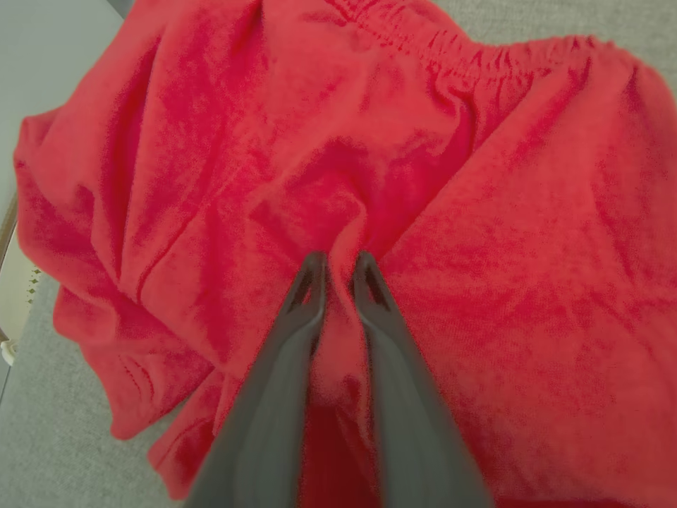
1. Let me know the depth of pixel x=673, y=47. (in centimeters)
12.0 centimeters
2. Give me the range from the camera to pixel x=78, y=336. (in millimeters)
111 millimeters
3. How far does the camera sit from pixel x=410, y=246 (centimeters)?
10.5 centimeters
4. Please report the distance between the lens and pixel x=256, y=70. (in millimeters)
118 millimeters
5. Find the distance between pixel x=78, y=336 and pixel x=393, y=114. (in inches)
5.1 inches
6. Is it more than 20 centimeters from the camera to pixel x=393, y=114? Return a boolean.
false
